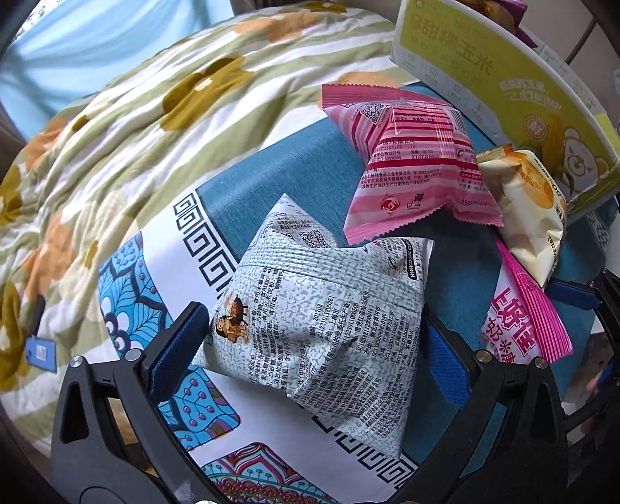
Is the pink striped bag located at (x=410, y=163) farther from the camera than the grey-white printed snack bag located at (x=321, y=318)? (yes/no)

yes

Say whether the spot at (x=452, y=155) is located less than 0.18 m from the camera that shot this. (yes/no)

yes

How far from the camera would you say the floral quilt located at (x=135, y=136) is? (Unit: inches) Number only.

16.4

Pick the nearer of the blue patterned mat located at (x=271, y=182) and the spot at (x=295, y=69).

blue patterned mat located at (x=271, y=182)

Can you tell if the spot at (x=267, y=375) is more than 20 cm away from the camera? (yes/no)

no

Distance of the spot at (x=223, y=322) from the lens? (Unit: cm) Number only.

9.1

